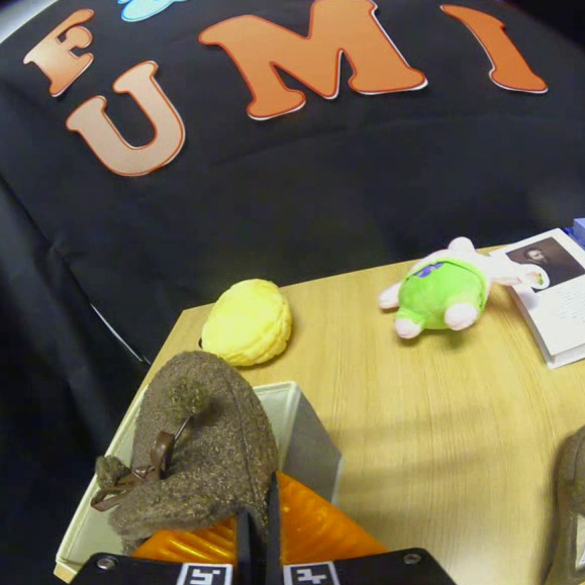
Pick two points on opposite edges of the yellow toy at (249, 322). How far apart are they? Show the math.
True size ≈ 14.0 cm
Opposite edges: (214, 305), (288, 342)
Size in the image = √((288 − 214)² + (342 − 305)²) = 83 px
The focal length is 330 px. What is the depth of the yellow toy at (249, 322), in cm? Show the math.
Depth = focal length × true size ÷ size in the image = 330 × 14.0 ÷ 83 = 55.7 cm
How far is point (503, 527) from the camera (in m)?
0.206
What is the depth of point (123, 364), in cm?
98.4
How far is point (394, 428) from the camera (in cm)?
37.1
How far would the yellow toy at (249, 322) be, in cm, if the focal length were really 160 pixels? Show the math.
Depth = focal length × true size ÷ size in the image = 160 × 14.0 ÷ 83 = 27.0 cm
